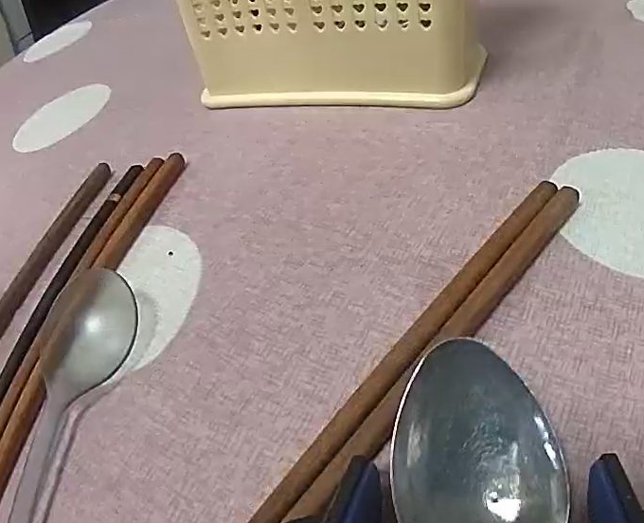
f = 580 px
(1) How far is the spot at <387, 241> from me, looking through this camera? Use cm.
Solution: 18.3
(2) The spot at <452, 387> — depth? Use cm.
Solution: 11.9
(3) Along the viewing direction, how far away is the spot at <527, 417>? Use cm.
Solution: 11.2
(4) Based on this photo, what's the distance between the spot at <88, 487> and the spot at <387, 241>? Use cm.
Solution: 11.6
(5) What is the Euclidean distance between the spot at <465, 275> and the spot at <452, 387>? Use cm.
Solution: 5.1
